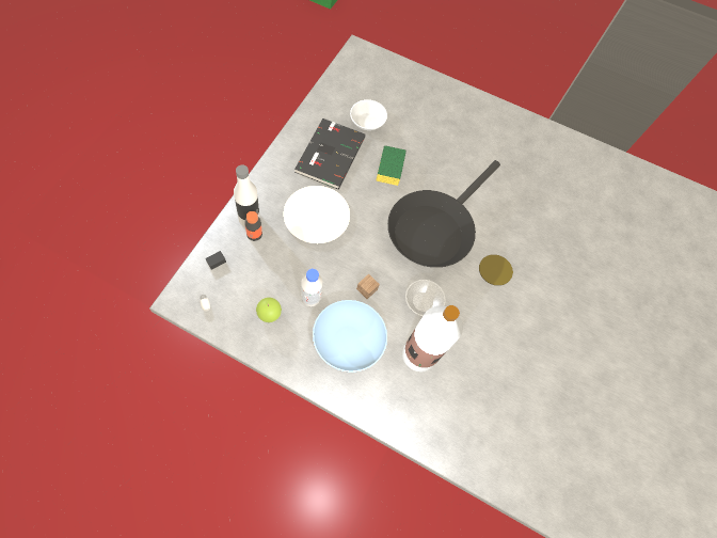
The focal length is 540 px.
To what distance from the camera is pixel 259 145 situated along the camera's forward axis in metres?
2.52

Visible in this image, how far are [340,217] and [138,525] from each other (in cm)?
128.6

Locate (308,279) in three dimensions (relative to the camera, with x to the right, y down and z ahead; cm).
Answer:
(-11.9, 2.4, 127.5)

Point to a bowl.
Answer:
(368,114)

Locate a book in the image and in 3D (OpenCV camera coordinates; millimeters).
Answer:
[330, 154], at (-85, -338, 1592)

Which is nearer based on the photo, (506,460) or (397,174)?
(506,460)

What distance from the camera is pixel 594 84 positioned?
7.440 feet

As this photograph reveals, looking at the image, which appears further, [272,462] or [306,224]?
[272,462]

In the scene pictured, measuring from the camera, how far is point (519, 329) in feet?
4.73

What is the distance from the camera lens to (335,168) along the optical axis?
5.161 ft

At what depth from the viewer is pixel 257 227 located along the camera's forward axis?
1.41 metres

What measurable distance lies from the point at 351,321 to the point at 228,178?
1.30 meters

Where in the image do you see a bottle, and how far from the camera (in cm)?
[244,194], 134.1 cm

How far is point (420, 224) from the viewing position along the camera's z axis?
153.8cm

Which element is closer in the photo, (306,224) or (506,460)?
(506,460)

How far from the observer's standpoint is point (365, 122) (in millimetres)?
1670

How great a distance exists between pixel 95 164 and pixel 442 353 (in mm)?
1927

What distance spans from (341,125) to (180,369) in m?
1.12

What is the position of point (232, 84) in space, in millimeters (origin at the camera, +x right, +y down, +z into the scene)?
(-632, -920, 2659)

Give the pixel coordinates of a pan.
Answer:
(434, 225)

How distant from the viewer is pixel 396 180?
1567mm
